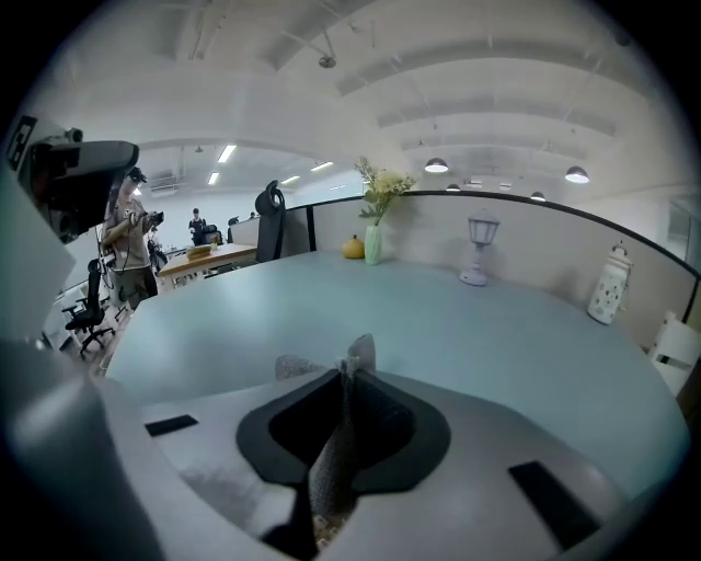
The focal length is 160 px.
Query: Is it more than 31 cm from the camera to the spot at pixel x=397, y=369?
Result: no
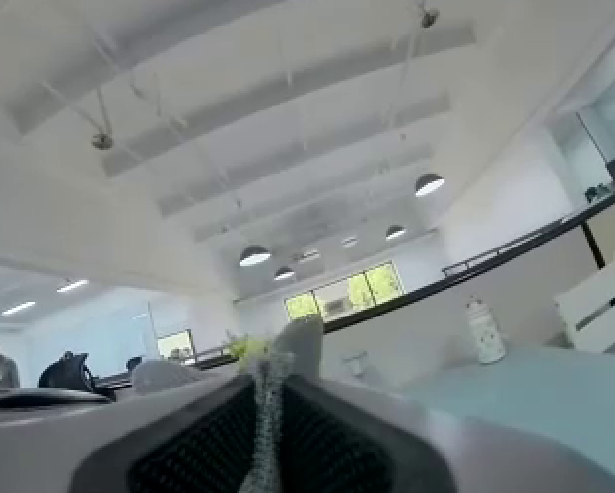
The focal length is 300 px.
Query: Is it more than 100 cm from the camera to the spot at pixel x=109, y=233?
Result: yes
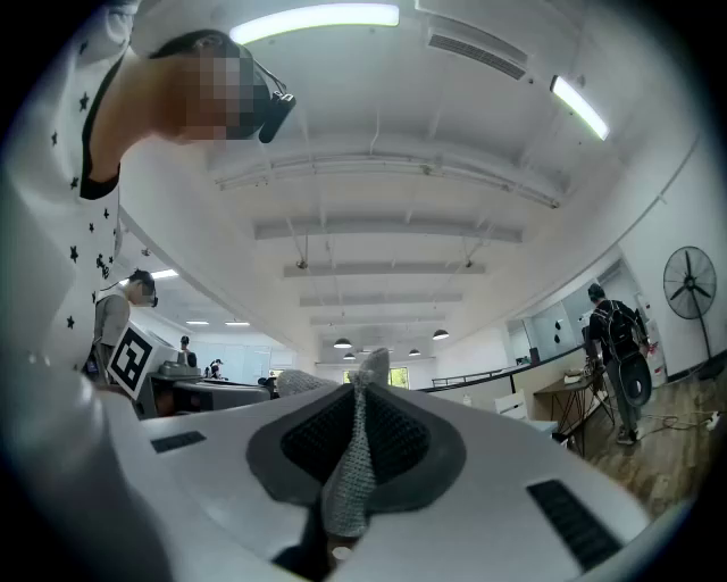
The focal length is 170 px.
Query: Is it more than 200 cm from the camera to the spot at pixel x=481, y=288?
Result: yes
